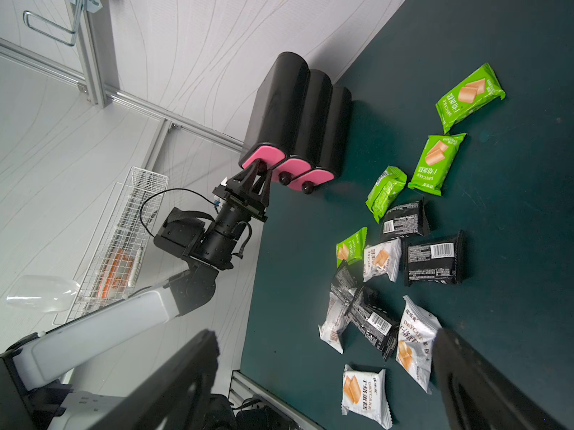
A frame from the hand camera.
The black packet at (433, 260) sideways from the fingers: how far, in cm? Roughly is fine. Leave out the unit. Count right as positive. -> 13
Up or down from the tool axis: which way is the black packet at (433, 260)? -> down
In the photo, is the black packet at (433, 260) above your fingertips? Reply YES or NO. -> YES
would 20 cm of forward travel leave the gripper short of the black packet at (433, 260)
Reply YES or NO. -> NO
